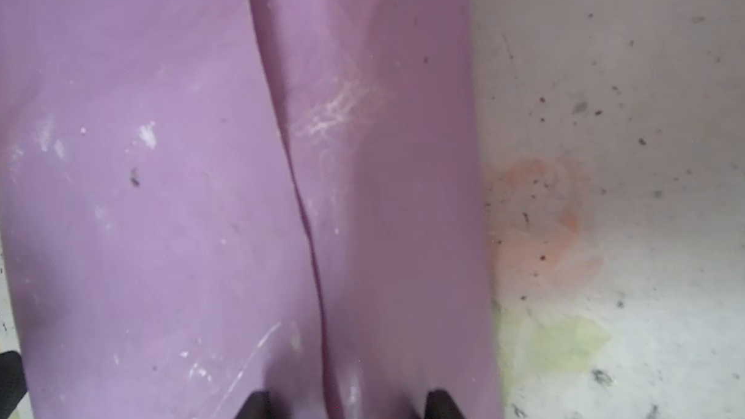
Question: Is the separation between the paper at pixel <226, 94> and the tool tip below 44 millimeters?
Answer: No.

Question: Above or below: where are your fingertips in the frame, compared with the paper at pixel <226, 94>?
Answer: Below.

